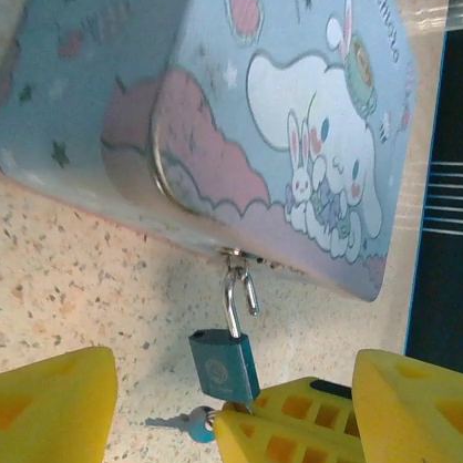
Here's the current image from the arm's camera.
### The tin at [206, 91]: how far in front of the fingers, along the direction the hand points? (Unit: centimetres)
2.4

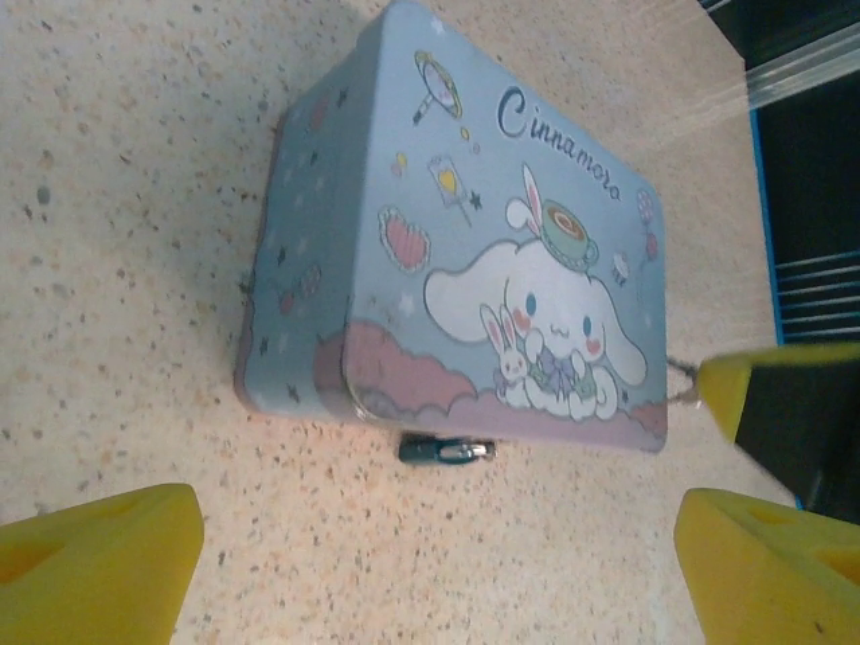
### The tiny dark-grey padlock: how far in front of the fingers, along the direction the hand points? (Unit: centimetres)
9.7

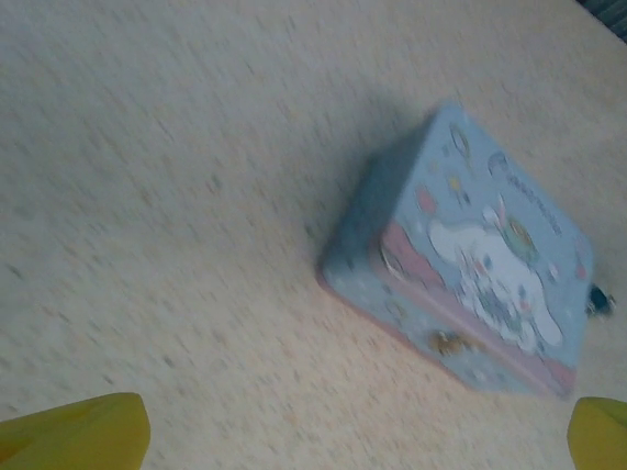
### The padlock at [598, 298]: how far in front of the fingers, along the direction the hand points? (Unit: centimetres)
31.1

